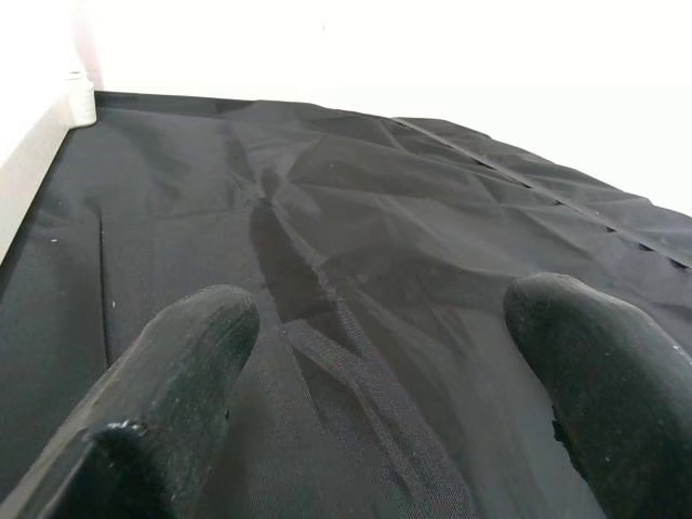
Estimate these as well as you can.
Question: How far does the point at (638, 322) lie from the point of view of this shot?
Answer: approx. 0.071 metres

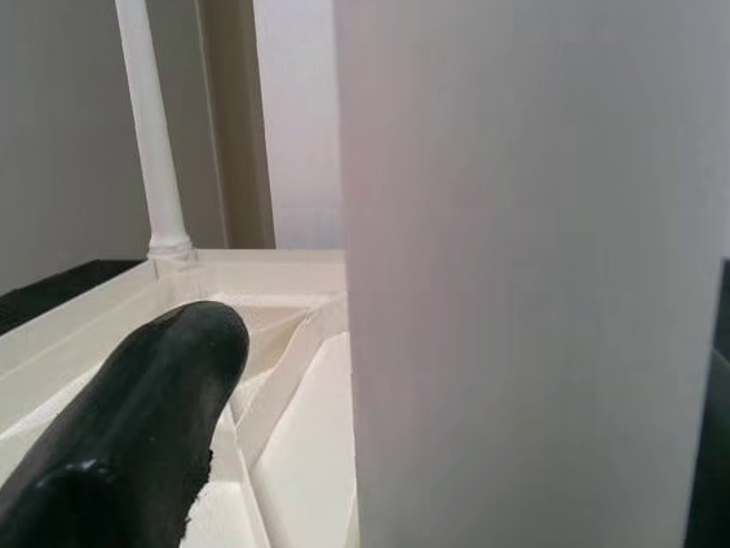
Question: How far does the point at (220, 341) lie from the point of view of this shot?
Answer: approx. 0.087 metres

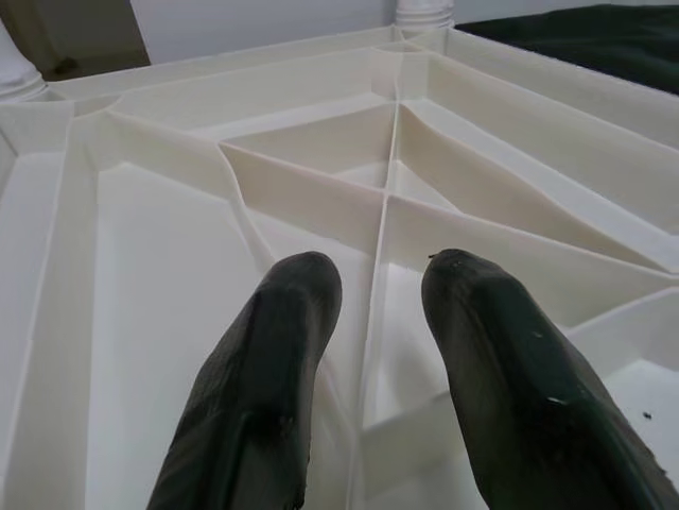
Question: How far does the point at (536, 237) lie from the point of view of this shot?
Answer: approx. 0.145 metres

